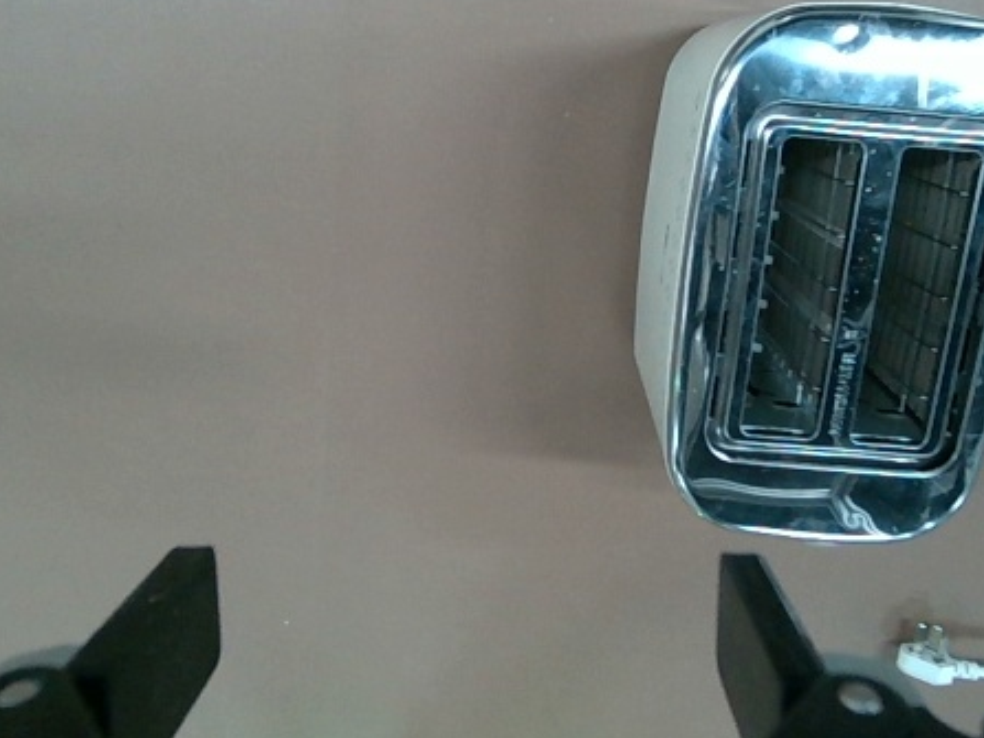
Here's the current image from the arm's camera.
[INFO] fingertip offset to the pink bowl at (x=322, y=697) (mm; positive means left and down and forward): Not found
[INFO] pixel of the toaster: (x=848, y=302)
